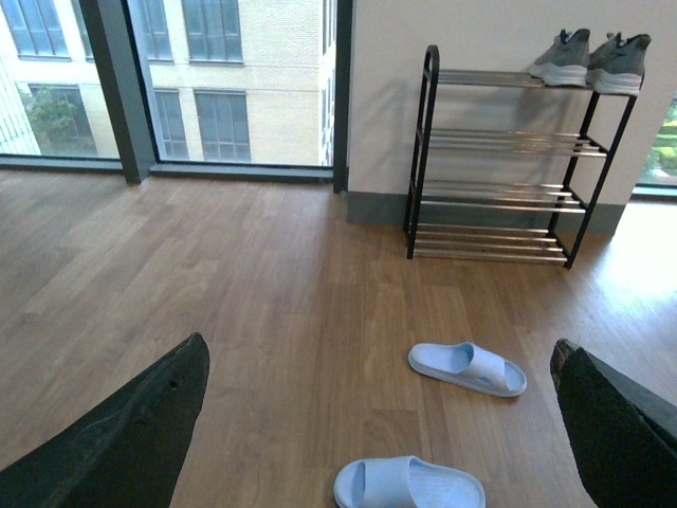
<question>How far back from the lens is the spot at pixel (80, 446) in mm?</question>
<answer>around 64 millimetres</answer>
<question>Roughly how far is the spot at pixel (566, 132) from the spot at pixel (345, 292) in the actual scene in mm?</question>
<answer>around 715 millimetres</answer>
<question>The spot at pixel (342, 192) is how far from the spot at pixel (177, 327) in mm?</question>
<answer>around 783 millimetres</answer>
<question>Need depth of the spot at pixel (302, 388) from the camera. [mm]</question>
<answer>around 767 millimetres</answer>
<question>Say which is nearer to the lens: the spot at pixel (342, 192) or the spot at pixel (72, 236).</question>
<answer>the spot at pixel (72, 236)</answer>
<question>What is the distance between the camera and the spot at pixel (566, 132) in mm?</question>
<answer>around 1095 millimetres</answer>
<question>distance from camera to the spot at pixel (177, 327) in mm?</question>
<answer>around 918 millimetres</answer>
